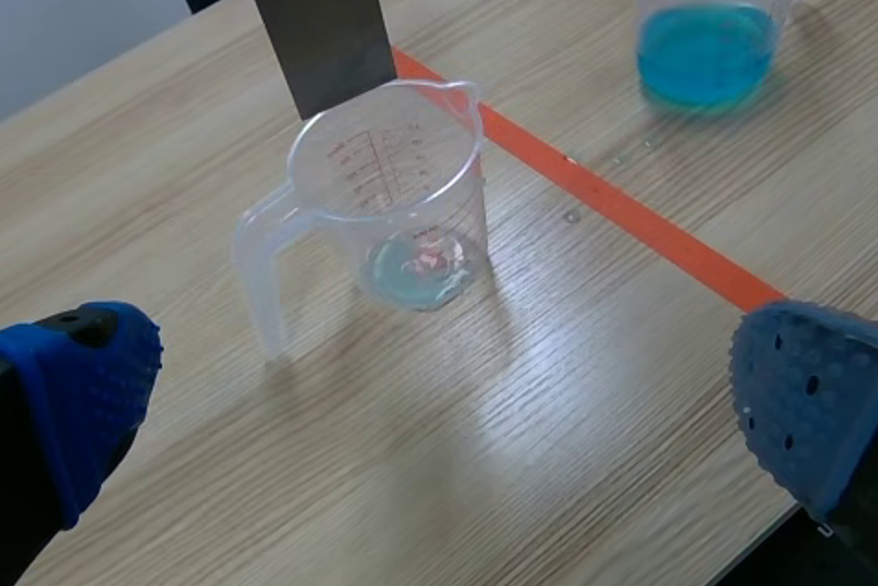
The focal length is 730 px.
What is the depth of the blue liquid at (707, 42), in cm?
43.1
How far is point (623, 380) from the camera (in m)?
0.333
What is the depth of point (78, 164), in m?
0.551
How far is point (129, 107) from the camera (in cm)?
58.3
